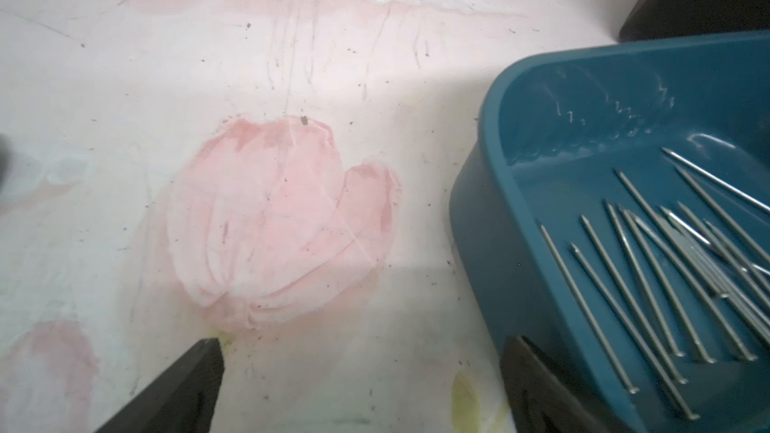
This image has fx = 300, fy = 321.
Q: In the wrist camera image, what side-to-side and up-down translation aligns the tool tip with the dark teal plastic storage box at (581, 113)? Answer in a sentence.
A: In the wrist camera view, aligning the jaws with the dark teal plastic storage box takes a move of 10.9 cm to the right and 5.0 cm up.
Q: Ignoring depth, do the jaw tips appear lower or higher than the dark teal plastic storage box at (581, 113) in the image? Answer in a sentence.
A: The jaw tips are lower in the image.
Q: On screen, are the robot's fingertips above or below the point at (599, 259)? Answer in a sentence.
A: In the picture, the robot's fingertips are below the point at (599, 259).
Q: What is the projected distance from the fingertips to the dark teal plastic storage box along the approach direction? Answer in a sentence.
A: Depth-wise, along the approach, the dark teal plastic storage box lies in front of the fingers by 8.6 cm.
